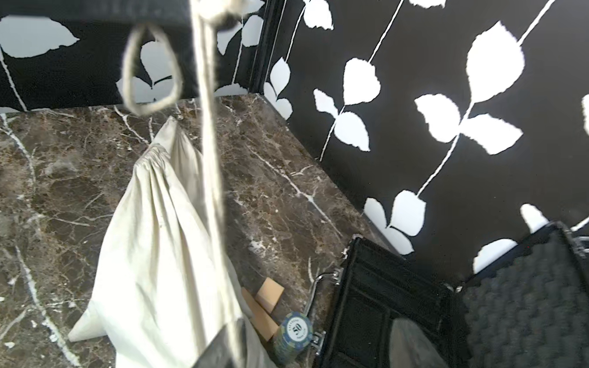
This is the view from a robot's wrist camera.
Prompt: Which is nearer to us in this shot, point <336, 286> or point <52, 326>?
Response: point <52, 326>

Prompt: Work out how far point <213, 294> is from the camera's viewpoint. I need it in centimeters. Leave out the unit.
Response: 32.0

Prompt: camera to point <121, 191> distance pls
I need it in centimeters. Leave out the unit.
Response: 50.2

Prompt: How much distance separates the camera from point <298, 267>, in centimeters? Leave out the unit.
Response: 50.8

